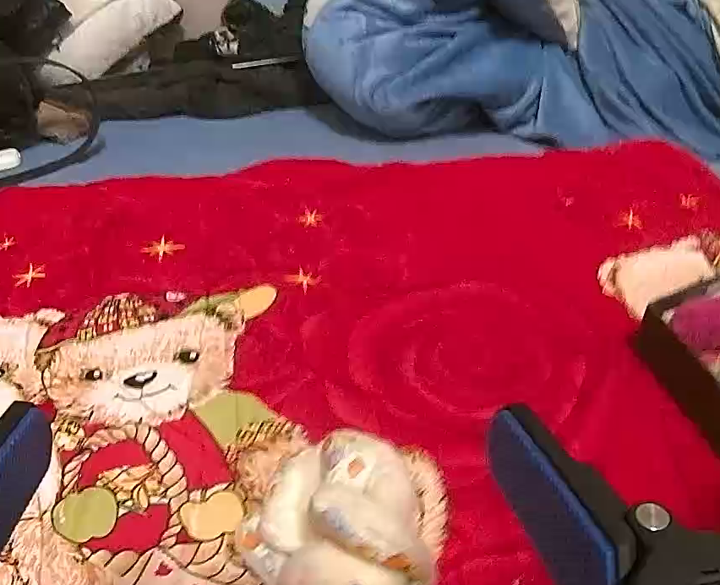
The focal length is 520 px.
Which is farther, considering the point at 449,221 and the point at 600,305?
the point at 449,221

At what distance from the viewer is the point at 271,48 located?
0.81 m

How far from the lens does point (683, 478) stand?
25.4cm

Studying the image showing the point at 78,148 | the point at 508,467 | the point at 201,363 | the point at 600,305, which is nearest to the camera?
the point at 508,467

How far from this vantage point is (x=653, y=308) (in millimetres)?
320

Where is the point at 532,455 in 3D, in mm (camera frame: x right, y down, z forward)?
(35, 32, 95)

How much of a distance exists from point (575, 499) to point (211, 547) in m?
0.19

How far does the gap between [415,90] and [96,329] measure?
475 millimetres

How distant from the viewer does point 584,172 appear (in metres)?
0.56

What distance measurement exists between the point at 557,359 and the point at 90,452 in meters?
0.30

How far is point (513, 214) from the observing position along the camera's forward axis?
486 mm

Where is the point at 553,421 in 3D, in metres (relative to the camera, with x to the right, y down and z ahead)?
(0.120, 0.079, 0.296)

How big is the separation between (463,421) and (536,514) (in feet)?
0.69

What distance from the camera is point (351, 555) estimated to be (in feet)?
0.57

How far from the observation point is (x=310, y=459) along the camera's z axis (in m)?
0.22

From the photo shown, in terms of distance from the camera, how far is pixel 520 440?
10.0cm

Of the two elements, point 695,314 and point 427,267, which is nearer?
point 695,314

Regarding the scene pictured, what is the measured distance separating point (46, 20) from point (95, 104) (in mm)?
240

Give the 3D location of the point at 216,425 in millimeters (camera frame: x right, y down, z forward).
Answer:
(-79, 77, 281)

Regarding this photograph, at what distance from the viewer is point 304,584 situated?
6.67 inches

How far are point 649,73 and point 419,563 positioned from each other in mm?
784

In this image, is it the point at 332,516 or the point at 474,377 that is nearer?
the point at 332,516

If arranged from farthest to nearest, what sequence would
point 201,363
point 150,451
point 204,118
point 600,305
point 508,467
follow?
point 204,118
point 600,305
point 201,363
point 150,451
point 508,467
